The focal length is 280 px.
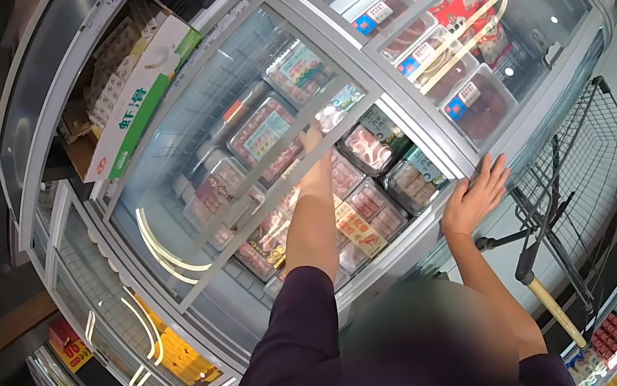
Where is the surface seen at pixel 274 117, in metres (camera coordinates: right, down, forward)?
(-0.101, -0.210, 0.759)

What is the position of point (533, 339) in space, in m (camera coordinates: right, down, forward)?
(0.285, 0.206, 0.235)

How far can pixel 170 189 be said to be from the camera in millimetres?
834

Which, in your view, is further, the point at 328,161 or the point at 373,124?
the point at 373,124

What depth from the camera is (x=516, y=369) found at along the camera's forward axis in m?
0.207

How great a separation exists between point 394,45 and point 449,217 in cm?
50.6

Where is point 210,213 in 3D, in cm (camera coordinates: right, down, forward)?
(-29.8, 6.3, 79.5)

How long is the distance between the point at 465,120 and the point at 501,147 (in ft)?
0.813

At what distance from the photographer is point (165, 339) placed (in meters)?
0.931

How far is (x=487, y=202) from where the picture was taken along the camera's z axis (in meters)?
0.443

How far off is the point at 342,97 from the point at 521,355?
0.672 m

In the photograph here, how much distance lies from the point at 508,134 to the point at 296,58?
587 mm

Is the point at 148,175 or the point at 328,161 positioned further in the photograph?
the point at 148,175

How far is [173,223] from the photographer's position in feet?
2.636

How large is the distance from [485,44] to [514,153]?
0.533 metres

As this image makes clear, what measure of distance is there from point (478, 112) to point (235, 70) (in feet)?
2.291

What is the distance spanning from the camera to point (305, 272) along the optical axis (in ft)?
1.190

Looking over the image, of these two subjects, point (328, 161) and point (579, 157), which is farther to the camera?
point (579, 157)

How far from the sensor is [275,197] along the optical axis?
522 mm

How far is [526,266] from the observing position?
0.392m

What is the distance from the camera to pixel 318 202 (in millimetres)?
513
